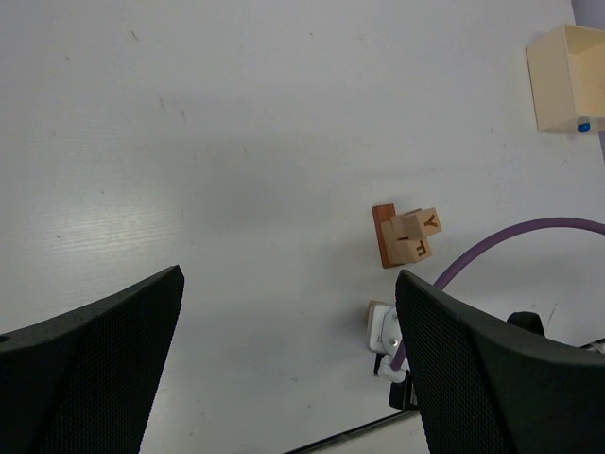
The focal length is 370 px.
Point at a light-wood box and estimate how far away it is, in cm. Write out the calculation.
Position in the image: (565, 59)
Edges: (565, 25), (565, 130)
Span in the image = 130 - 25 = 105 px
Physical span ≈ 18.1 cm
Distance from the camera = focal length * physical span / span in the image = 370 * 18.1 / 105 = 63.8 cm
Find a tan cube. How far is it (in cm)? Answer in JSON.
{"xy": [421, 224], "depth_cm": 43.6}
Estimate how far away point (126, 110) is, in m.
0.43
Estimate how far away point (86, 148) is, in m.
0.42
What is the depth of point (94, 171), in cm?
41.6
